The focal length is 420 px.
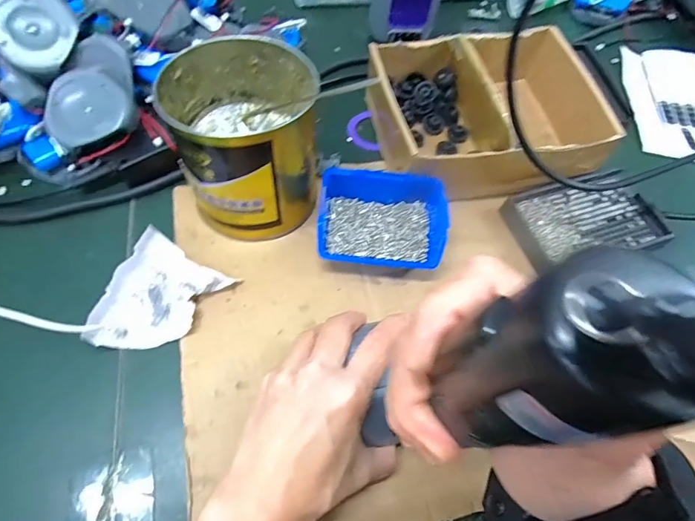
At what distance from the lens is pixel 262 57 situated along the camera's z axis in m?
0.36

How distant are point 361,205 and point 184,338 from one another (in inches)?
7.75

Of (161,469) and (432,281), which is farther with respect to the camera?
(432,281)

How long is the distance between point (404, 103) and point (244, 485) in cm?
40.0

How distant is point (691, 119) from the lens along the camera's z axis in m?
0.52

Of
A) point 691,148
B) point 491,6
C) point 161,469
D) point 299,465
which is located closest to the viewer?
point 299,465

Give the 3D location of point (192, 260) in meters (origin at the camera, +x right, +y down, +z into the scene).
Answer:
(-0.137, 0.000, 0.370)

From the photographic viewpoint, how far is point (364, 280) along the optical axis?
0.38 meters

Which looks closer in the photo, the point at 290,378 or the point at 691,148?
the point at 290,378

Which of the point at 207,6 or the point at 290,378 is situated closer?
the point at 290,378

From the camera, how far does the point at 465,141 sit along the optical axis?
46.4cm

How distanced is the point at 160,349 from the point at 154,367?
0.01 meters

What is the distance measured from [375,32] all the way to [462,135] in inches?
7.98

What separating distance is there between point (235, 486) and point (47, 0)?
0.46 meters

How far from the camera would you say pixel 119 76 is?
0.40m

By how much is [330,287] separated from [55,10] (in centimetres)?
36.7

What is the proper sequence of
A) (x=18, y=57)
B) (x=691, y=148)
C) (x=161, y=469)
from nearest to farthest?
(x=161, y=469)
(x=18, y=57)
(x=691, y=148)

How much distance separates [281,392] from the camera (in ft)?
0.80

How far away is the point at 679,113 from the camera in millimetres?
524

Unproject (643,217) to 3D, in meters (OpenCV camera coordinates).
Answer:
(0.288, -0.042, 0.421)

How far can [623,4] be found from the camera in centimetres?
60.6

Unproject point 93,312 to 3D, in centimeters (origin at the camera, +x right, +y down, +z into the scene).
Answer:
(-20.0, 4.1, 32.6)

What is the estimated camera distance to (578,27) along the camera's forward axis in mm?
609
